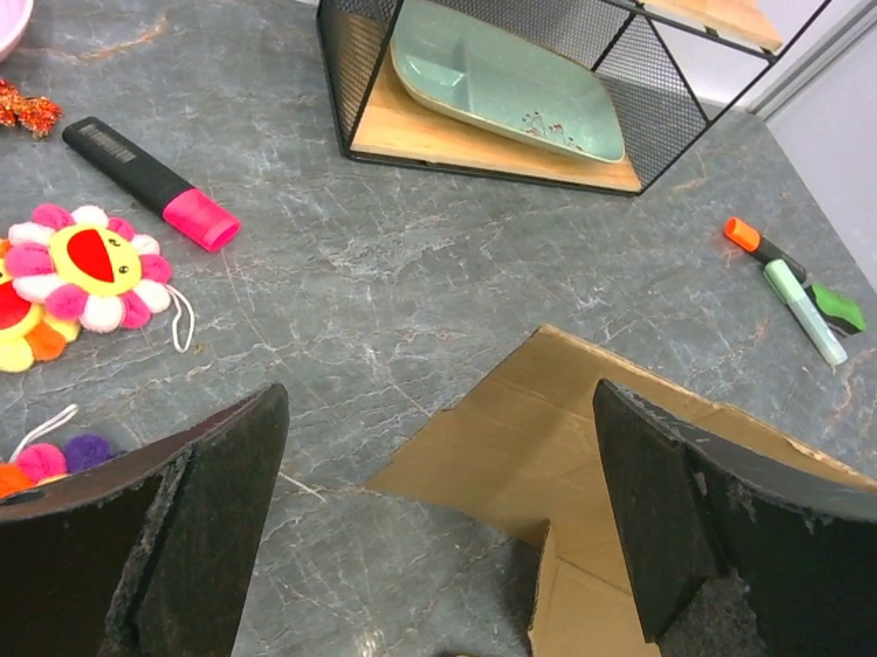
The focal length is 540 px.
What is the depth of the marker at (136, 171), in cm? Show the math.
Actual span: about 10.8 cm
Opposite edges: (71, 124), (230, 240)
Span in pixels = sqrt((230 - 71)^2 + (240 - 124)^2) = 197 px
Distance = focal length * actual span / span in pixels = 540 * 10.8 / 197 = 29.6 cm
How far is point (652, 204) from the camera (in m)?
0.530
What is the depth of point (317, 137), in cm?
38.6
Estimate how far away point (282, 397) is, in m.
0.150
